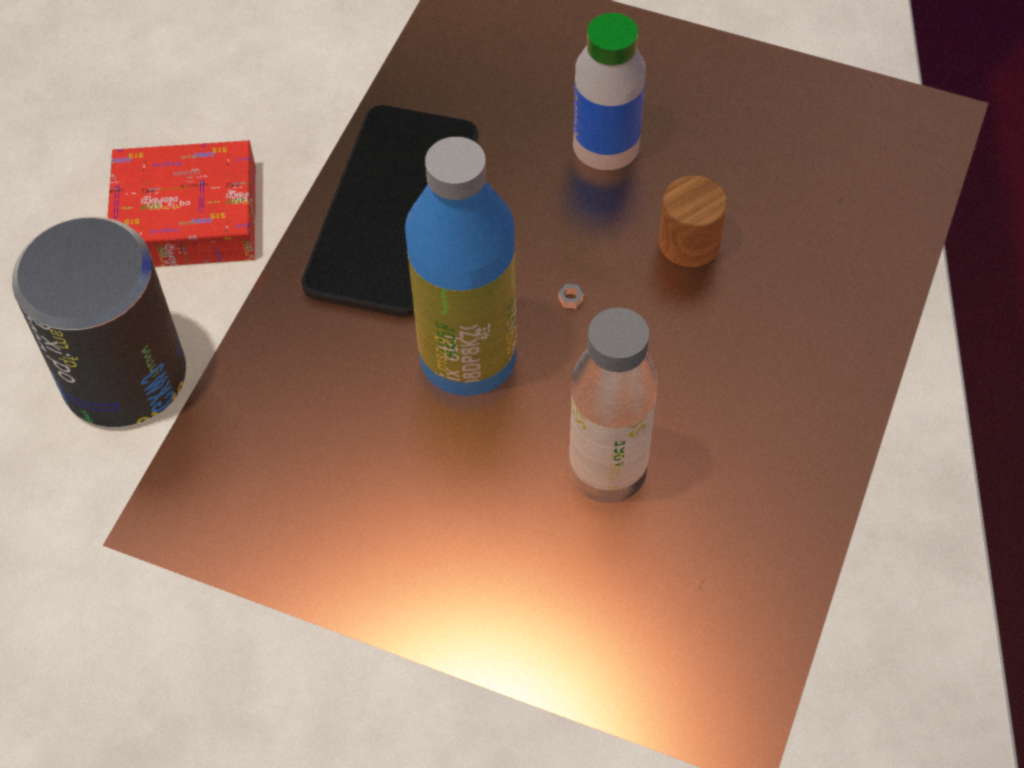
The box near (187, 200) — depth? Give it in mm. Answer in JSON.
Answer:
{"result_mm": 987}
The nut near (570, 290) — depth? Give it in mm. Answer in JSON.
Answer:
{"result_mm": 976}
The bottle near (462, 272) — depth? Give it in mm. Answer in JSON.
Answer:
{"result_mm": 838}
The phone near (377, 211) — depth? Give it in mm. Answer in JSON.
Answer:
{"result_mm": 1004}
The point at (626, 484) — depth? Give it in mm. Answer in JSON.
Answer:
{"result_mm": 889}
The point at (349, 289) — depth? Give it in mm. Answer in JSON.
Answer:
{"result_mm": 973}
